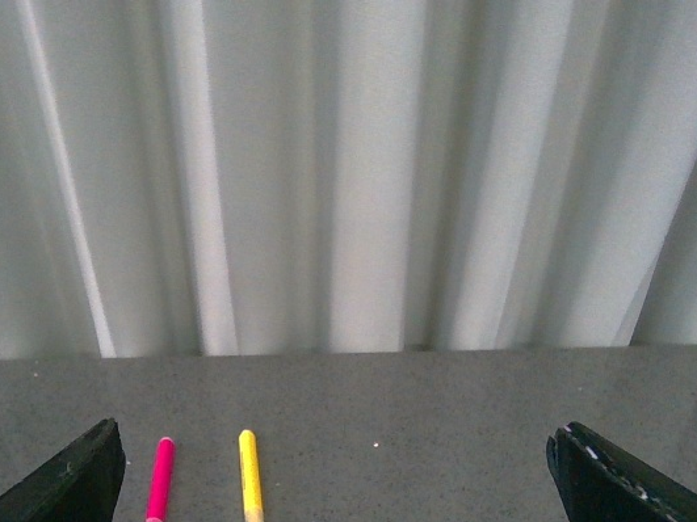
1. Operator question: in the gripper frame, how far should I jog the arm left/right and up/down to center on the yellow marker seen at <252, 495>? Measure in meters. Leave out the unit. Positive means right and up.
[-0.038, -0.286]
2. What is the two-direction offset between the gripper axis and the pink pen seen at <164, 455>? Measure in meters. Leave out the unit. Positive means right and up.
[-0.123, -0.285]
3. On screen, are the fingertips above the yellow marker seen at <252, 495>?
yes
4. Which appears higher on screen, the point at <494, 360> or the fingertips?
the point at <494, 360>
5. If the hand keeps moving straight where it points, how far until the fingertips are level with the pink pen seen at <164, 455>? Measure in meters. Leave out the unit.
0.285
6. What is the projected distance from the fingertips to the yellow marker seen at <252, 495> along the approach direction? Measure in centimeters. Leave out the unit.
23.9
